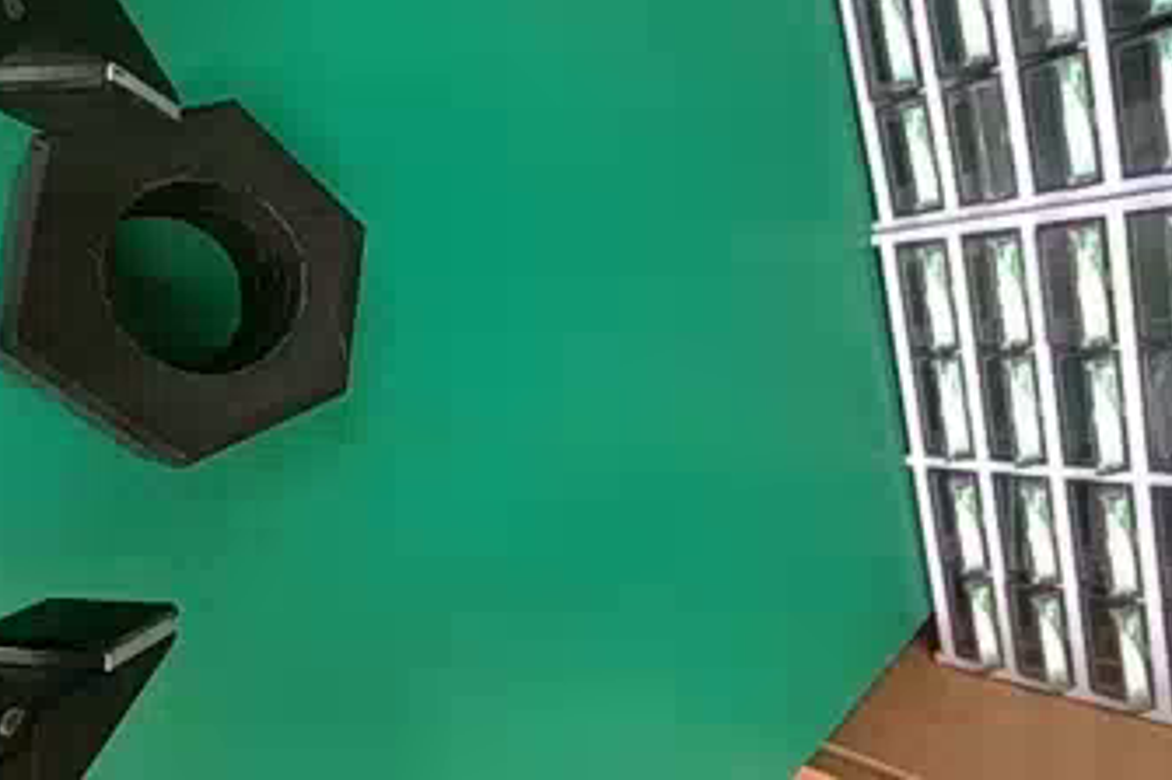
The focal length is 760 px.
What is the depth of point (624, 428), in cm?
36.1
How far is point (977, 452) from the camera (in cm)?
50.2
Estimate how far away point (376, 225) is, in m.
0.280
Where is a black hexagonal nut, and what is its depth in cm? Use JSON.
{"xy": [204, 169], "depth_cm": 19.5}
